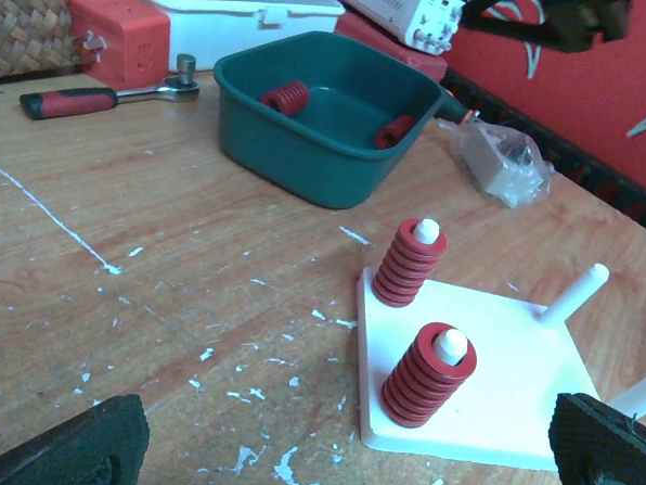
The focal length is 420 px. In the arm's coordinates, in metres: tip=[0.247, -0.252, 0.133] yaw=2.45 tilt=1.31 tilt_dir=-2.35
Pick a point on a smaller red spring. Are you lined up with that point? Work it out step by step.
Smaller red spring: at (422, 382)
Going straight down, the gripper lands: below the picture
Offset right in the picture ≈ 0.055 m
Offset up in the picture ≈ 0.059 m
Picture right, in the arm's axes = (cos(yaw), sin(yaw)) = (cos(2.45), sin(2.45)) = (-0.770, 0.638)
Picture up, in the arm's axes = (-sin(yaw), cos(yaw)) = (-0.638, -0.770)
Move = offset right × picture right + offset up × picture up = 0.055 × (-0.770, 0.638) + 0.059 × (-0.638, -0.770) = (-0.080, -0.010) m
New position = tip + move = (0.247, -0.252) + (-0.080, -0.010) = (0.167, -0.262) m
Length of the move = √((-0.080)² + (-0.010)²) = 0.081 m
Lined up (within 0.02 m)? 0.081 ≥ 0.02, so no
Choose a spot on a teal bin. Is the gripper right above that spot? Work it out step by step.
Teal bin: at (319, 152)
Going straight down, the gripper lands: below the picture
Offset right in the picture ≈ -0.004 m
Offset up in the picture ≈ 0.234 m
Picture right, in the arm's axes = (cos(yaw), sin(yaw)) = (cos(2.45), sin(2.45)) = (-0.770, 0.638)
Picture up, in the arm's axes = (-sin(yaw), cos(yaw)) = (-0.638, -0.770)
Move = offset right × picture right + offset up × picture up = -0.004 × (-0.770, 0.638) + 0.234 × (-0.638, -0.770) = (-0.146, -0.183) m
New position = tip + move = (0.247, -0.252) + (-0.146, -0.183) = (0.101, -0.435) m
Length of the move = √((-0.146)² + (-0.183)²) = 0.234 m
Lined up (within 0.02 m)? 0.234 ≥ 0.02, so no
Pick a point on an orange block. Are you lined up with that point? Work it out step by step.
Orange block: at (121, 35)
Going straight down, the gripper lands: below the picture
Offset right in the picture ≈ -0.179 m
Offset up in the picture ≈ 0.334 m
Picture right, in the arm's axes = (cos(yaw), sin(yaw)) = (cos(2.45), sin(2.45)) = (-0.770, 0.638)
Picture up, in the arm's axes = (-sin(yaw), cos(yaw)) = (-0.638, -0.770)
Move = offset right × picture right + offset up × picture up = -0.179 × (-0.770, 0.638) + 0.334 × (-0.638, -0.770) = (-0.075, -0.371) m
New position = tip + move = (0.247, -0.252) + (-0.075, -0.371) = (0.172, -0.623) m
Length of the move = √((-0.075)² + (-0.371)²) = 0.379 m
Lined up (within 0.02 m)? 0.379 ≥ 0.02, so no
